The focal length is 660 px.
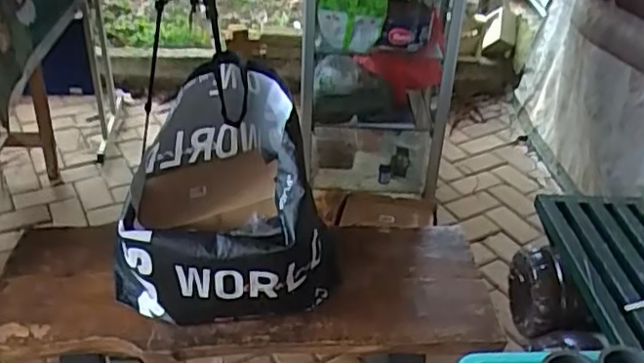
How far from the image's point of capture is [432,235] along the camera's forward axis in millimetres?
1452

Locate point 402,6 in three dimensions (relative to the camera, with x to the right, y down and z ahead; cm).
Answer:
(21.0, -45.7, 171.4)

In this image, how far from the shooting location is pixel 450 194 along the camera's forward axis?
2.353 m

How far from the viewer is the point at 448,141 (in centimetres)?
259.0

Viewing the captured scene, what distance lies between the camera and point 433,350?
1.242 metres

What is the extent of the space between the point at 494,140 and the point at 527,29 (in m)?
0.526

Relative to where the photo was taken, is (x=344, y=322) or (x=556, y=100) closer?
(x=344, y=322)

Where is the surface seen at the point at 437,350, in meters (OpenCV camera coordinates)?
(0.219, 0.320, 1.242)

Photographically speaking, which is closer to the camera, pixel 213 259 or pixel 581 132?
pixel 213 259

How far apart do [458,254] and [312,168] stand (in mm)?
607

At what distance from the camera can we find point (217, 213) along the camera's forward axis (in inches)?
46.73

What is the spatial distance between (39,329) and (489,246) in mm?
1392

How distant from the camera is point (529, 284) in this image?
5.260 ft

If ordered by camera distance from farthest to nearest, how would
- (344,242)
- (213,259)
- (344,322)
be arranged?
1. (344,242)
2. (344,322)
3. (213,259)

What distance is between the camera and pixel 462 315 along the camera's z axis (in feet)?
4.090

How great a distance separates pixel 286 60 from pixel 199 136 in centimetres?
159.5

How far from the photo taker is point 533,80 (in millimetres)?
2662

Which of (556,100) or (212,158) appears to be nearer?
(212,158)

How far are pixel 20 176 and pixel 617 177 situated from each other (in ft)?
6.887

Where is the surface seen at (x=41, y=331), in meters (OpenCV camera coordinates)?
(-0.521, 0.278, 1.219)

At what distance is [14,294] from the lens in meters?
1.312

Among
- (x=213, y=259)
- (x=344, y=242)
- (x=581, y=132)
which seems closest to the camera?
(x=213, y=259)

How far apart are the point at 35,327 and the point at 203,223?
370 millimetres
